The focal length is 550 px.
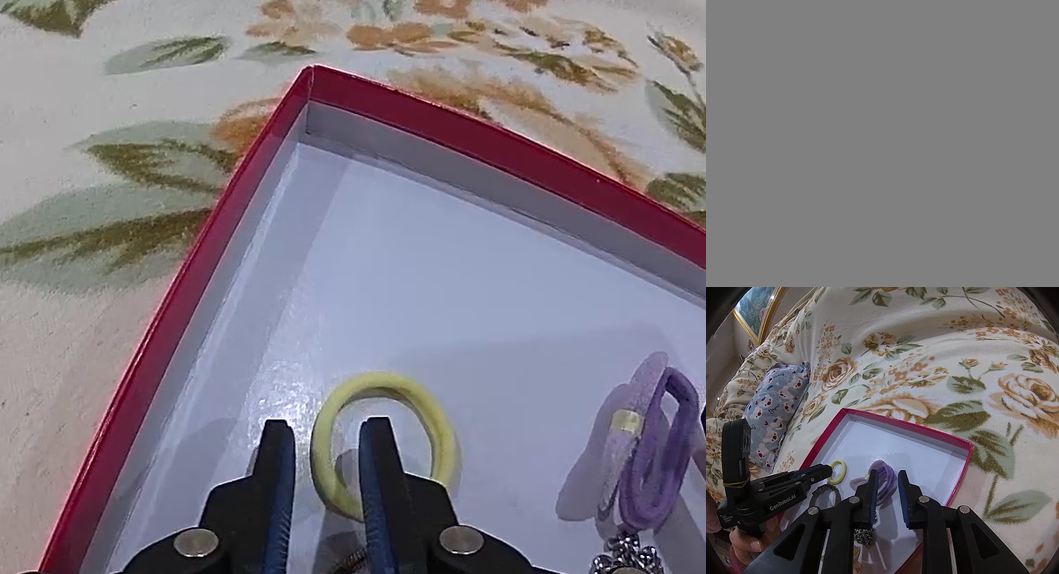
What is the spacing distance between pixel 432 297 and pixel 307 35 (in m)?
0.142

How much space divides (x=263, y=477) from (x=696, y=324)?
0.551 feet

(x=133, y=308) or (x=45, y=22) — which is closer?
(x=133, y=308)

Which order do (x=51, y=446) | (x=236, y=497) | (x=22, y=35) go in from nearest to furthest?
(x=236, y=497) → (x=51, y=446) → (x=22, y=35)

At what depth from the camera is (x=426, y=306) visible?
159 millimetres

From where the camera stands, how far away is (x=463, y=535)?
7.9 cm

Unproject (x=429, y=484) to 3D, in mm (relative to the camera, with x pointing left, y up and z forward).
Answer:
(-14, -36, 96)

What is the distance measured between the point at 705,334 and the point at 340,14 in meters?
0.209

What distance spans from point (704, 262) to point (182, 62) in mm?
221

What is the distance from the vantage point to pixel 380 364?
0.148 metres

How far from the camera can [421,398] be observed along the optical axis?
14.3cm

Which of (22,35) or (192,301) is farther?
(22,35)

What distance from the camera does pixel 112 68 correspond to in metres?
0.205

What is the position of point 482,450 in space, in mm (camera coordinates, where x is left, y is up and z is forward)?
(-35, -44, 142)

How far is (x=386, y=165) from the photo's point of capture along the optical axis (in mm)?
181

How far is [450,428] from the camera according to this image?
0.461 feet

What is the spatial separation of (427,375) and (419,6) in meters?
0.192

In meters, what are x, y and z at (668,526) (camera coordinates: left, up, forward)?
(-0.099, -0.073, 0.141)

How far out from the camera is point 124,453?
0.357 ft

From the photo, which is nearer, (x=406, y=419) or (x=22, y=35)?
(x=406, y=419)

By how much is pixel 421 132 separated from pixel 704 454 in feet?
0.473

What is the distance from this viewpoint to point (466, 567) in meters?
0.072

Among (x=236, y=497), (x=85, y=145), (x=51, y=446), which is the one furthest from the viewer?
(x=85, y=145)
